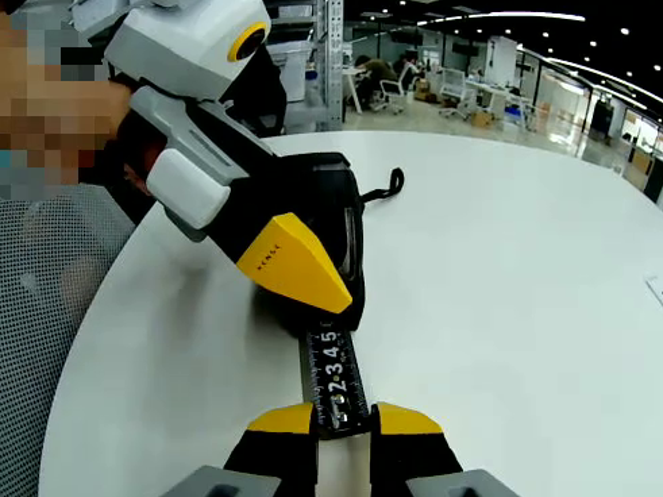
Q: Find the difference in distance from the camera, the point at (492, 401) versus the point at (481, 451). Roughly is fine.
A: Just about 20 mm.
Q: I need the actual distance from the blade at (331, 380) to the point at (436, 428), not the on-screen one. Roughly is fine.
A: Straight line: 54 mm.
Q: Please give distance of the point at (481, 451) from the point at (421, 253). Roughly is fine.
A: Estimated: 150 mm.
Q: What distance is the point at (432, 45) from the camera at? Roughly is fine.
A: That's 4257 mm.
